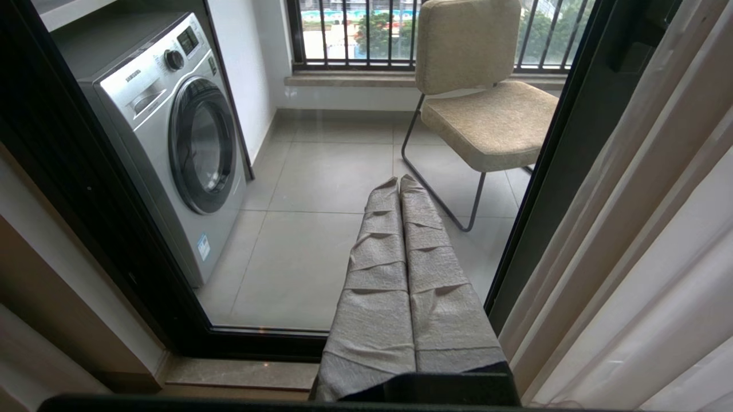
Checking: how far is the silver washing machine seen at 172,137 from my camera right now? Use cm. Roughly 96.7 cm.
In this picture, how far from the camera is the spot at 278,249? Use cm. Roughly 136.6 cm.
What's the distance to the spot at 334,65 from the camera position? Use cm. Roughly 179.3 cm.
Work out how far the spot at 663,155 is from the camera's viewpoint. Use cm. Roughly 33.3 cm.
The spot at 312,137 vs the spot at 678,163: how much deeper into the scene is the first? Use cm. Roughly 145.9 cm.
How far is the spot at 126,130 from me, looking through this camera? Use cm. Roughly 82.6 cm.
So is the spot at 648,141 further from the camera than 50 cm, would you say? No.
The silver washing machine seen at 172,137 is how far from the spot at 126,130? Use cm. Roughly 14.4 cm.
